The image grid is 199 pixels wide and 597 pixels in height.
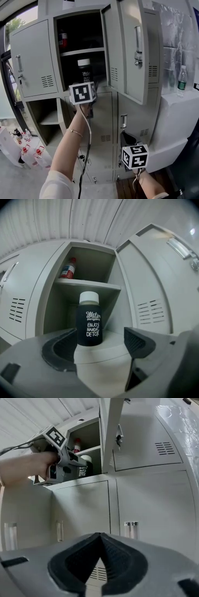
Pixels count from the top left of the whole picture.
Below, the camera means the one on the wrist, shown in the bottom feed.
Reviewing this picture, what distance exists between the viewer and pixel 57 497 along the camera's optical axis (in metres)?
0.363

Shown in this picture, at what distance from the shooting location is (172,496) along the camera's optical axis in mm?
205

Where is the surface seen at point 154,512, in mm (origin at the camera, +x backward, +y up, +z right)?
(-218, -46, 163)

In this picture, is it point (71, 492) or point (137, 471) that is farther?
point (71, 492)

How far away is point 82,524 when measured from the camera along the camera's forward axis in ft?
0.973

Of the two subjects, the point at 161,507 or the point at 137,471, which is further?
the point at 137,471

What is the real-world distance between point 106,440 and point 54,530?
1.315ft

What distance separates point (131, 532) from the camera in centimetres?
22.9

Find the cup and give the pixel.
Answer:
(84, 469)

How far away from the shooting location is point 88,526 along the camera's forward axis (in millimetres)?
288

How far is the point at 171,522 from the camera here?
0.195 metres

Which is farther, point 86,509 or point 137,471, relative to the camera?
point 86,509

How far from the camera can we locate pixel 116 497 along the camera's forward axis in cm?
27.2

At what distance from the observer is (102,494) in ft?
0.954

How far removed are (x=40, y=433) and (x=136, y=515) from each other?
344 millimetres

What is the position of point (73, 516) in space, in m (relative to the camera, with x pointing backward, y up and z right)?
(-0.317, -0.076, -0.105)

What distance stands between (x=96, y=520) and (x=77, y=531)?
9.2 cm

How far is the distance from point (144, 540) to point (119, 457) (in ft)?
0.985
